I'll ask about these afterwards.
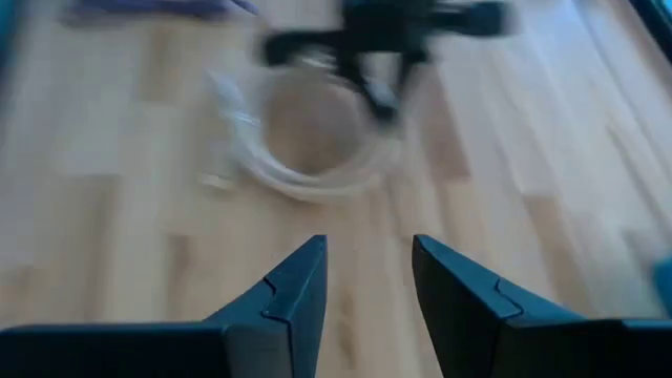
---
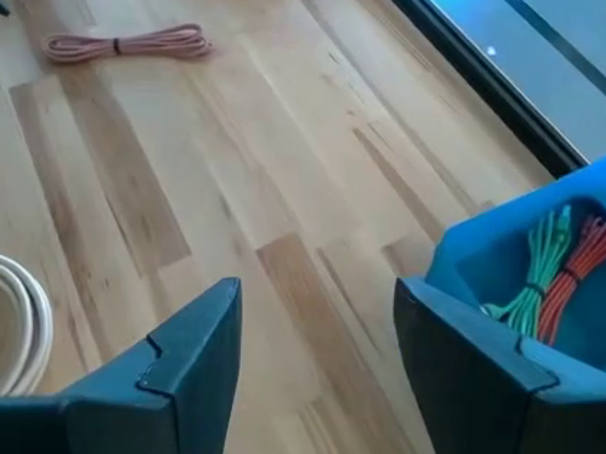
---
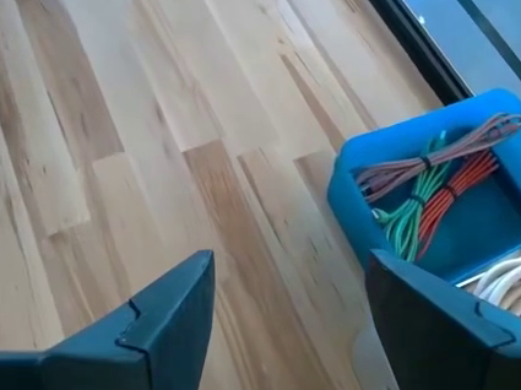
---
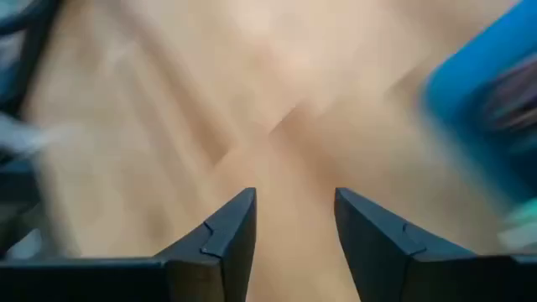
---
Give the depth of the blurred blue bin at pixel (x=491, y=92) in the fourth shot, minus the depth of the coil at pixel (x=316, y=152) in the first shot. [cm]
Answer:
-17.1 cm
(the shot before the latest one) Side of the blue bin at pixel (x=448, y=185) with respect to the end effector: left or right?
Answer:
Right
